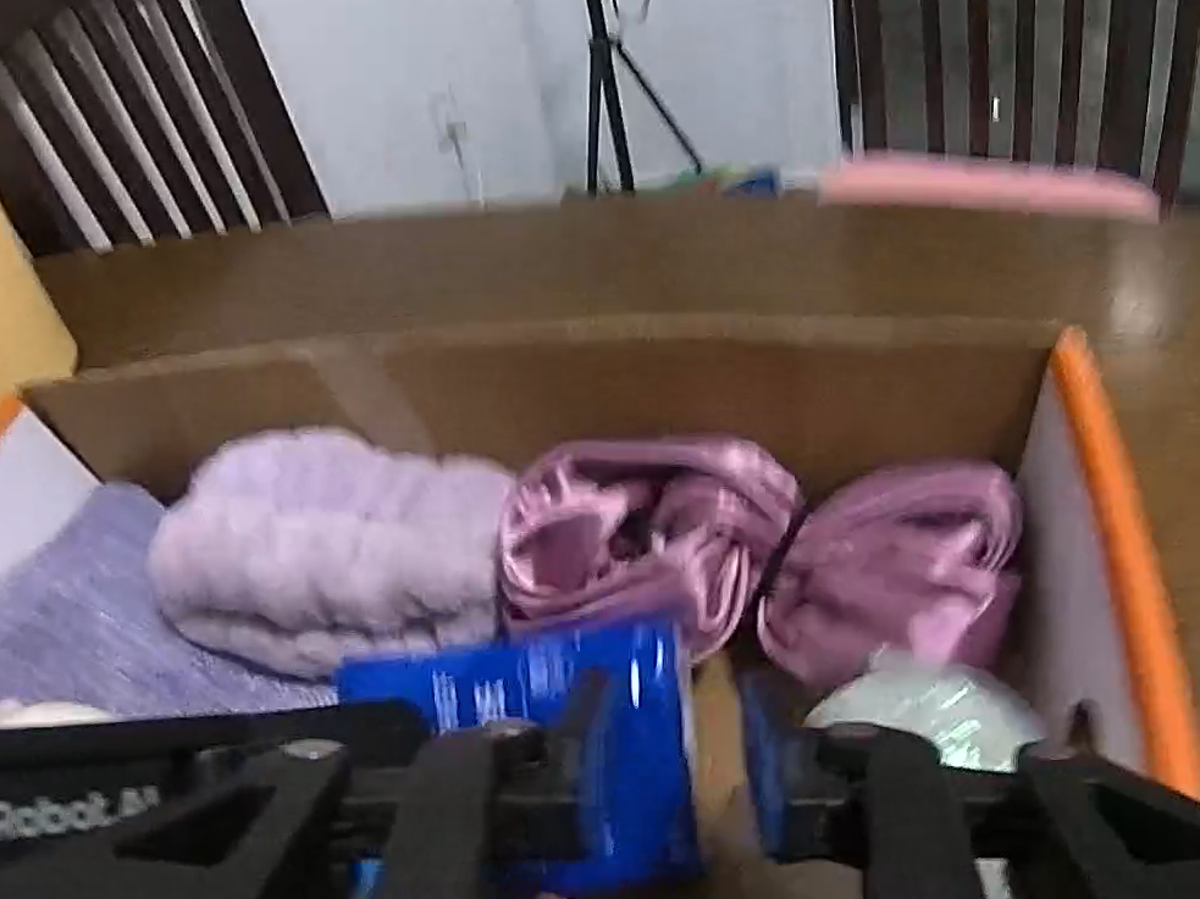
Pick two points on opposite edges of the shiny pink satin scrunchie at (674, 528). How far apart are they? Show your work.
Actual size ≈ 6.0 cm
Opposite edges: (505, 507), (768, 559)
Size in pixels = √((768 − 505)² + (559 − 507)²) = 268 px
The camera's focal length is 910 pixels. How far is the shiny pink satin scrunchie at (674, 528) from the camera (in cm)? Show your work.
Distance = focal length × actual size / size in pixels = 910 × 6.0 / 268 = 20.4 cm
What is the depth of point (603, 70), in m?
1.491
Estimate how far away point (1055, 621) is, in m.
0.181
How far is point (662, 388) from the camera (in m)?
0.220
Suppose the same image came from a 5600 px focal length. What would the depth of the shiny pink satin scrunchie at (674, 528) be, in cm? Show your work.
Distance = focal length × actual size / size in pixels = 5600 × 6.0 / 268 = 125.4 cm
